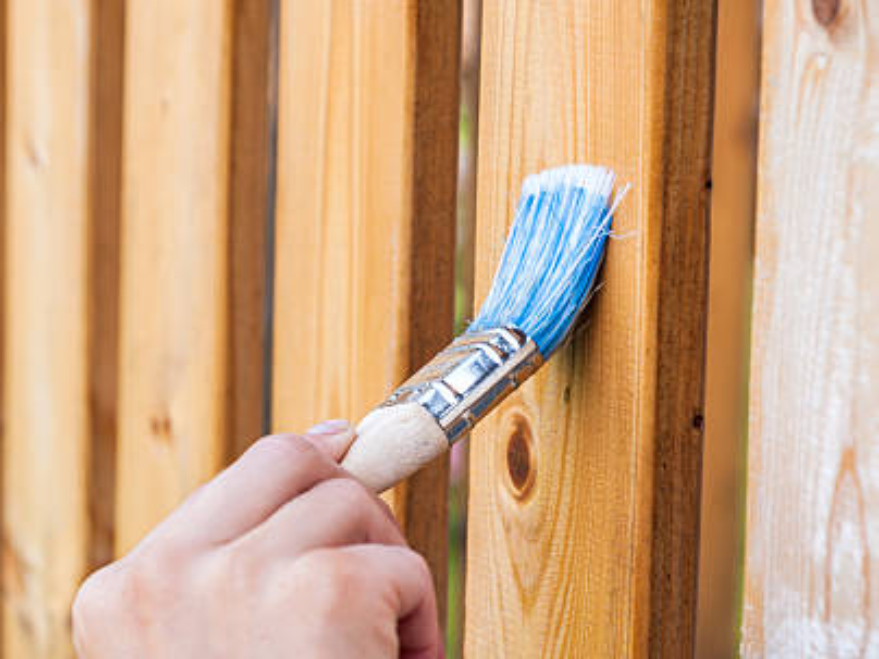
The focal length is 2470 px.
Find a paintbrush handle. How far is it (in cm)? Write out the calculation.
Location: (438, 405)
Edge pixels: (353, 475), (527, 338)
Size in pixels = sqrt((527 - 353)^2 + (475 - 338)^2) = 221 px
Real size: about 5.4 cm
Distance = focal length * real size / size in pixels = 2470 * 5.4 / 221 = 60.4 cm
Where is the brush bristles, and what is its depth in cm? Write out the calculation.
Location: (551, 255)
Edge pixels: (521, 329), (588, 166)
Size in pixels = sqrt((588 - 521)^2 + (329 - 166)^2) = 176 px
Real size: about 4.5 cm
Distance = focal length * real size / size in pixels = 2470 * 4.5 / 176 = 63.2 cm
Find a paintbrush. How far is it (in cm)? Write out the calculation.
Location: (499, 327)
Edge pixels: (373, 488), (612, 175)
Size in pixels = sqrt((612 - 373)^2 + (488 - 175)^2) = 394 px
Real size: about 9.9 cm
Distance = focal length * real size / size in pixels = 2470 * 9.9 / 394 = 62.1 cm
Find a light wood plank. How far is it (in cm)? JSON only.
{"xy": [366, 112], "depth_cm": 70.3}
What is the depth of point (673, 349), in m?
0.631
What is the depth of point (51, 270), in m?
0.851
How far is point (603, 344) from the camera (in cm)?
63.5
